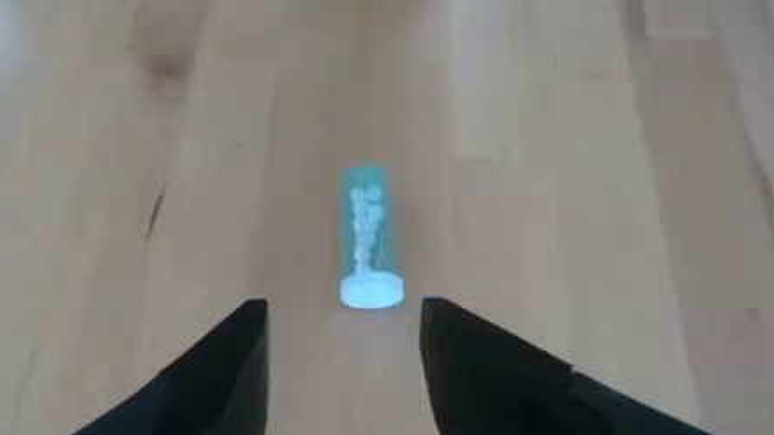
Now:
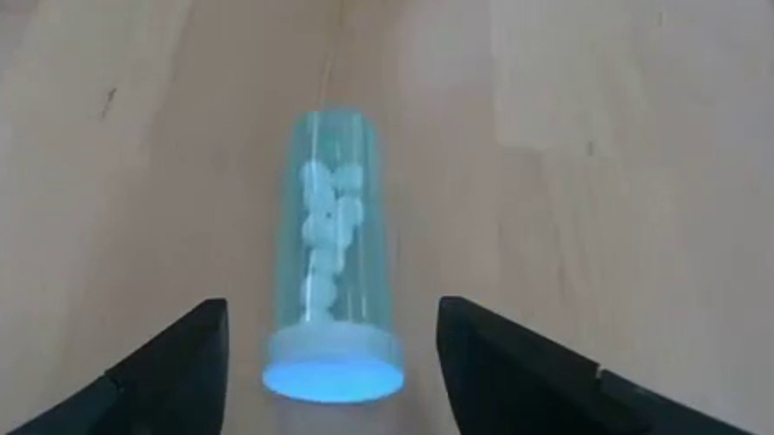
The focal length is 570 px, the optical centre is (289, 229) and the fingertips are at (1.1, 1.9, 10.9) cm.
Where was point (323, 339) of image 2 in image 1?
[366, 278]
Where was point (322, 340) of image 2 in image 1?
[367, 281]
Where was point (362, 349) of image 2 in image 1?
[385, 284]
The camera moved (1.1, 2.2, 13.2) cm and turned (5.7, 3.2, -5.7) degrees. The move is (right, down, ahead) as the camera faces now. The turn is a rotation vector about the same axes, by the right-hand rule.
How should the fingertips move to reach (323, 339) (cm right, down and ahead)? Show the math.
Same point in image 1: (366, 278)
Lens distortion: small, but the shift is too small to rely on once the turn is undone
Depth by eye ≈ 9.8 cm
Right of the camera = (x - centre x) * depth / focal length = (323 - 289) * 9.8 / 570 = 0.6 cm
Down from the camera = (y - centre y) * depth / focal length = (339 - 229) * 9.8 / 570 = 1.9 cm
From the fingertips = (right, down, depth) - fingertips = (0.6, 1.9, 9.8) - (1.1, 1.9, 10.9) = (-0.5, 0.0, -1.1) cm
Between the fingers? yes
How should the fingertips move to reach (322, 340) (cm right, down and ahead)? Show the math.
Same point in image 1: (367, 281)
Lens distortion: small, but the shift is too small to rely on once the turn is undone
Depth by eye ≈ 9.8 cm
Right of the camera = (x - centre x) * depth / focal length = (322 - 289) * 9.8 / 570 = 0.6 cm
Down from the camera = (y - centre y) * depth / focal length = (340 - 229) * 9.8 / 570 = 1.9 cm
From the fingertips = (right, down, depth) - fingertips = (0.6, 1.9, 9.8) - (1.1, 1.9, 10.9) = (-0.5, 0.0, -1.1) cm
Between the fingers? yes
